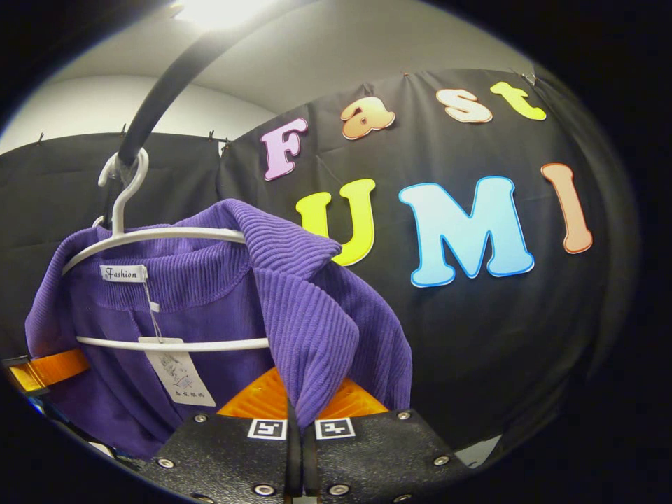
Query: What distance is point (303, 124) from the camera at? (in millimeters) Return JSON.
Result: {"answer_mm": 934}
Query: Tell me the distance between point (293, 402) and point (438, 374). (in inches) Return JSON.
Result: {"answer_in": 27.0}
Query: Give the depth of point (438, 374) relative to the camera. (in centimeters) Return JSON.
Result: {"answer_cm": 55.1}
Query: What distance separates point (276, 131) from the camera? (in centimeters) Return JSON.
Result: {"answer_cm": 100.9}
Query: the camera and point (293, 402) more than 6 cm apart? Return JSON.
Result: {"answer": true}
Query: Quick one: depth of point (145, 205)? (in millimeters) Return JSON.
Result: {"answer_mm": 798}
